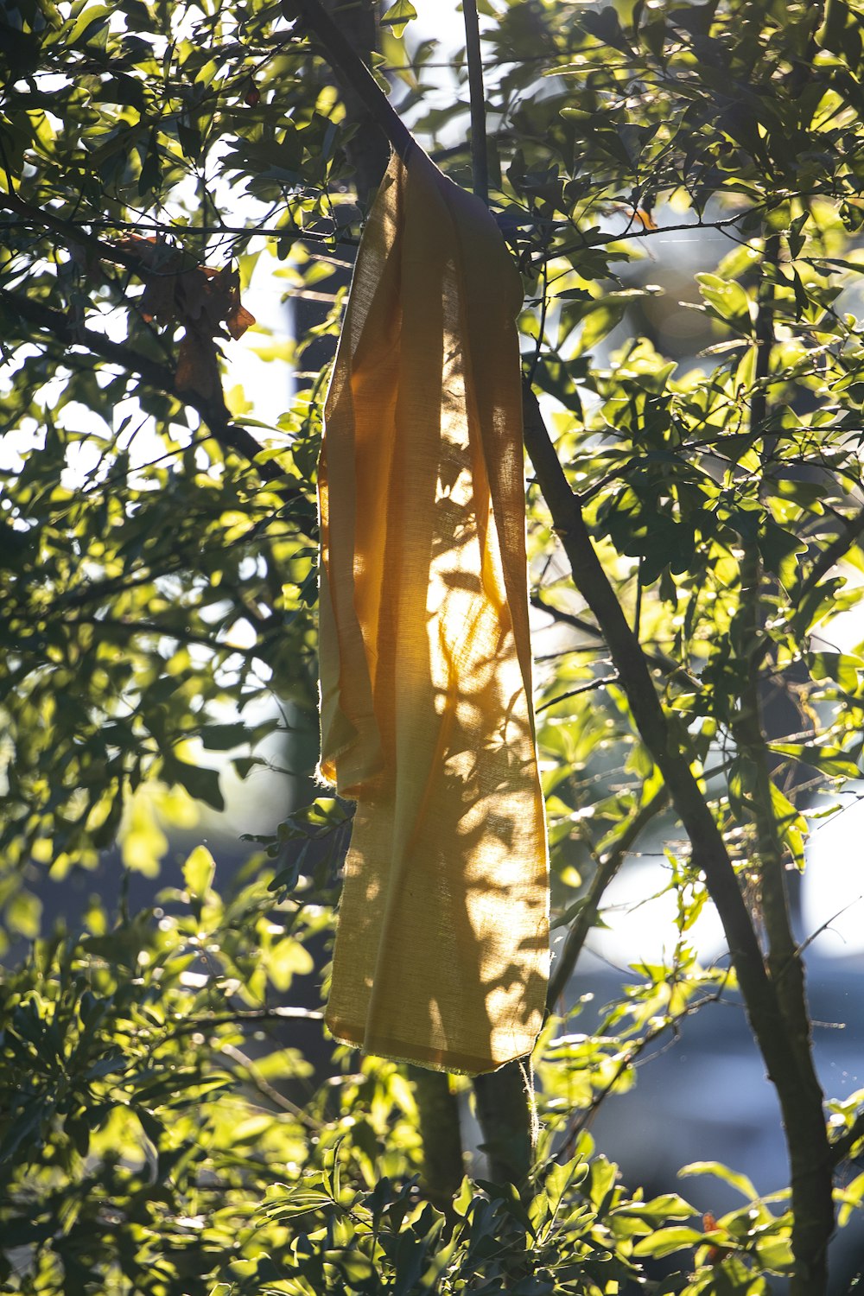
[INFO] width of the green leaf at pixel 669,1242: 0.8 inches
[INFO] the hanging cloth camera depth: 37.6 inches
